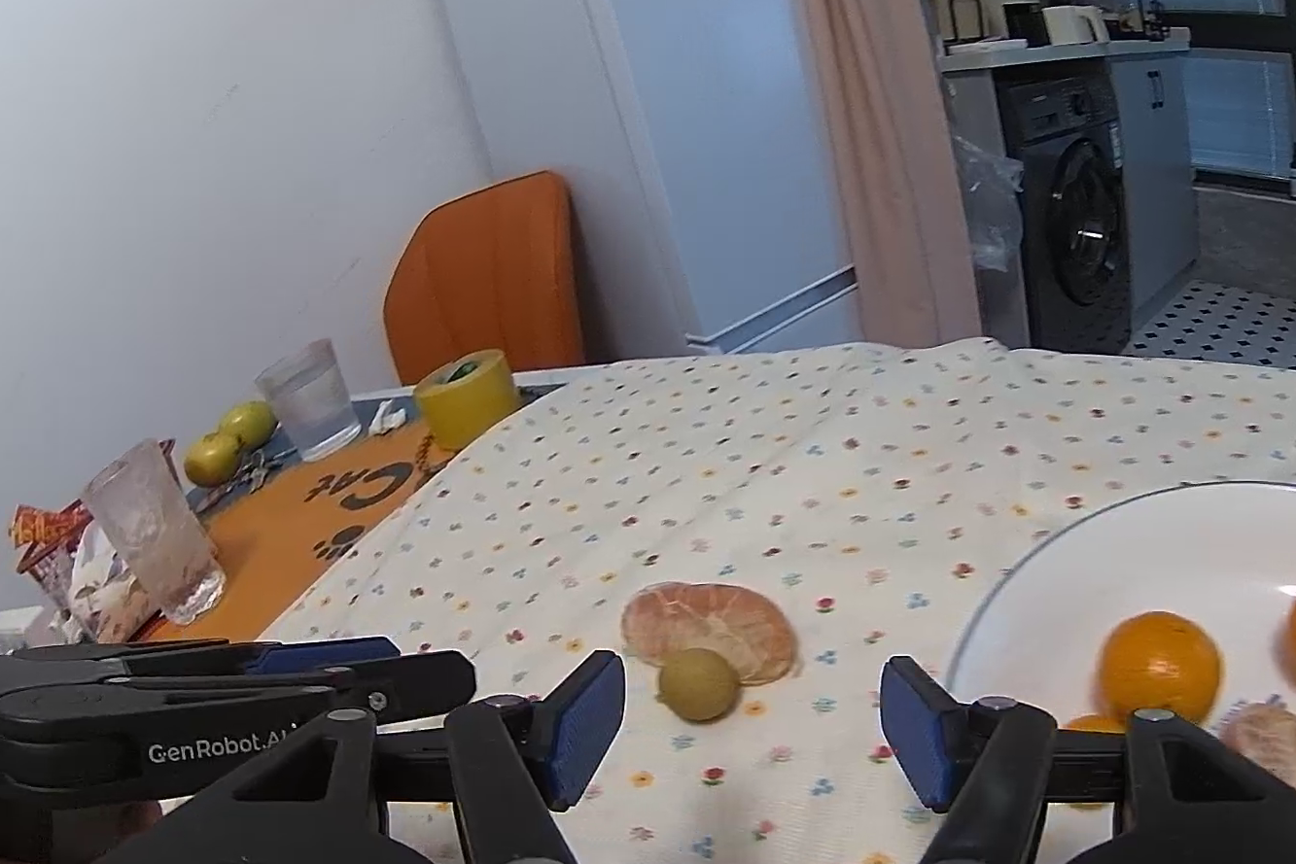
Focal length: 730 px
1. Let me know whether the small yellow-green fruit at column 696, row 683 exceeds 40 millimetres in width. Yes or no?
no
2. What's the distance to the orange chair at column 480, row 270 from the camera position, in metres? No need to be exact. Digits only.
1.16
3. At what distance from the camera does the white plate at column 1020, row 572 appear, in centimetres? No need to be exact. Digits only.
22
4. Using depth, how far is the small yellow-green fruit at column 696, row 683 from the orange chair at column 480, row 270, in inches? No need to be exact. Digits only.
44
